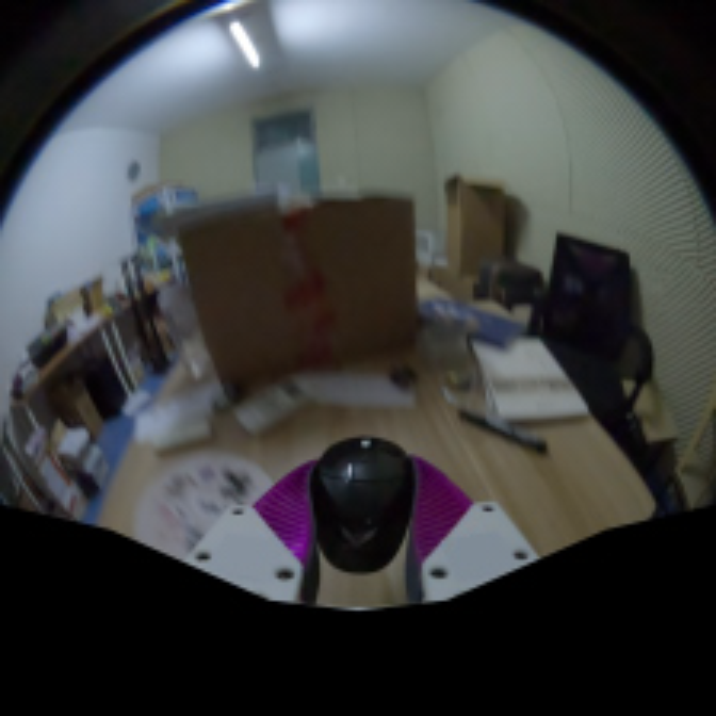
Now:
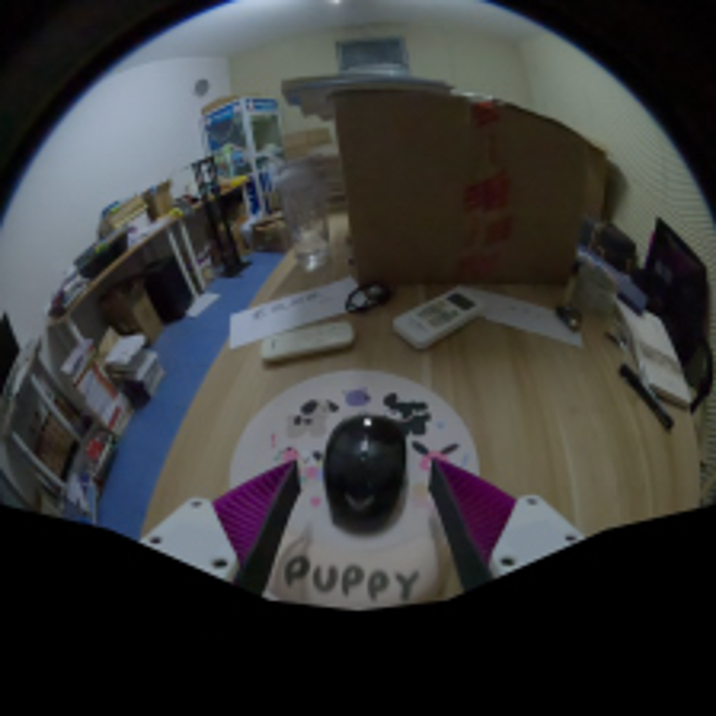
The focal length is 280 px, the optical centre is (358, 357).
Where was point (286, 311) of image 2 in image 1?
[171, 411]
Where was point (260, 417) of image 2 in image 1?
[150, 488]
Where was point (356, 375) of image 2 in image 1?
[207, 458]
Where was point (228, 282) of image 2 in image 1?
[156, 381]
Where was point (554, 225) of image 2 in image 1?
[381, 299]
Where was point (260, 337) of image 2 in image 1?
[154, 433]
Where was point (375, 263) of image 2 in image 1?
[230, 368]
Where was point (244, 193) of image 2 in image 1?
[164, 293]
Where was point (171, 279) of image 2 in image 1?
[106, 378]
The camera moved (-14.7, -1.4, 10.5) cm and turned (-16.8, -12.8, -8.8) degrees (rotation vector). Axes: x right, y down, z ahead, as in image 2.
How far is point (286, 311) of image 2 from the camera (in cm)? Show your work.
Same point in image 1: (171, 411)
Lens distortion: too large to triangulate
Estimated depth ≈ 43.3 cm
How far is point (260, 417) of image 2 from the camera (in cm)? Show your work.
Same point in image 1: (150, 488)
Lens distortion: too large to triangulate
Estimated depth ≈ 28.7 cm
